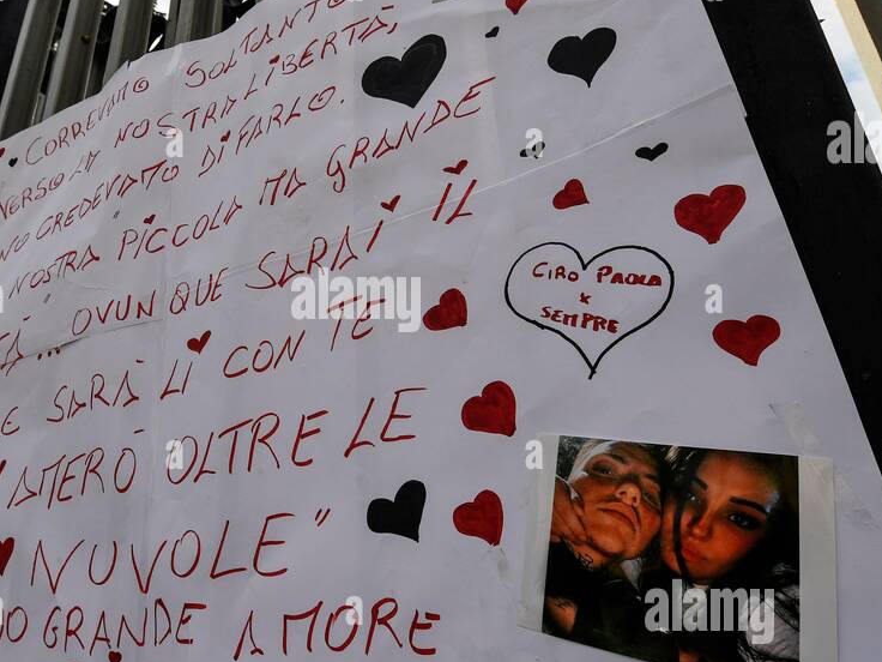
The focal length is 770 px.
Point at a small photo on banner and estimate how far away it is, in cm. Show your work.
Position in the image: (682, 560)
Endpoints: (532, 513), (816, 595)
Size in the image = √((816 − 532)² + (595 − 513)²) = 296 px
Real size ≈ 19.9 cm
Depth = focal length × real size / size in the image = 770 × 19.9 / 296 = 51.8 cm
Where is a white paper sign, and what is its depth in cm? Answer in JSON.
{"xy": [396, 378], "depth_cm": 66.8}
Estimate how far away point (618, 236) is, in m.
0.60
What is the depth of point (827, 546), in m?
0.49
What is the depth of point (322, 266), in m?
0.75
